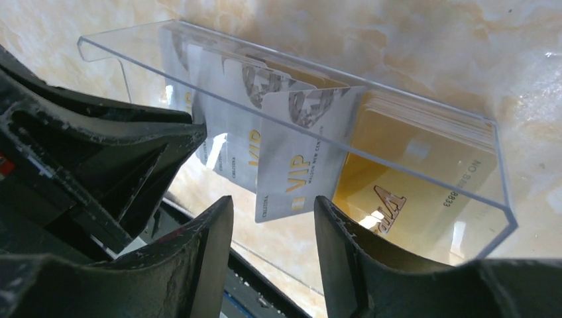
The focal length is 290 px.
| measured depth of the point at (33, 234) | 9 cm. |
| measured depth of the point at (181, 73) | 17 cm. |
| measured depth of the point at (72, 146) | 11 cm. |
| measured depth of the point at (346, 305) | 8 cm. |
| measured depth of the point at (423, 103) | 13 cm. |
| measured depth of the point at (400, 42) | 13 cm. |
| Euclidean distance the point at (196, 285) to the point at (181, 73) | 13 cm. |
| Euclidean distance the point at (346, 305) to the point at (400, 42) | 11 cm. |
